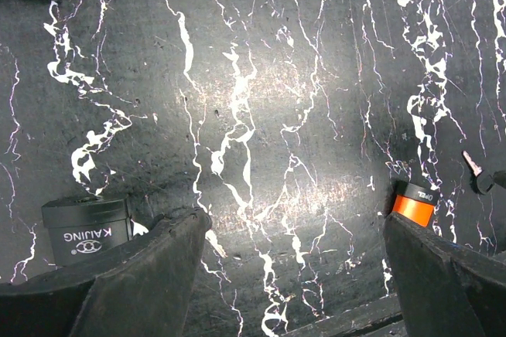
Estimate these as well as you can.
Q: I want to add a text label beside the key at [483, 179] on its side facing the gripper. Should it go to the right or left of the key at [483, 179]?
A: left
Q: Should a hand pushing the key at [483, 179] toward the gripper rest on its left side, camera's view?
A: no
